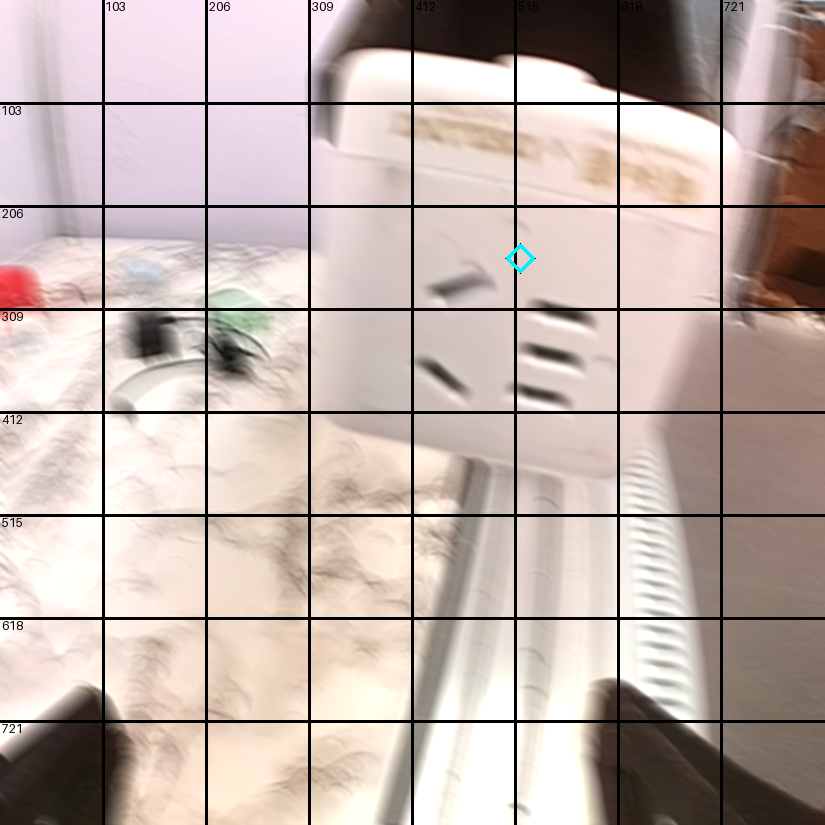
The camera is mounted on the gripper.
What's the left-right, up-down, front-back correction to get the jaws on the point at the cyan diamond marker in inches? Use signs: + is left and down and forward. -0.8, -3.0, 0.4
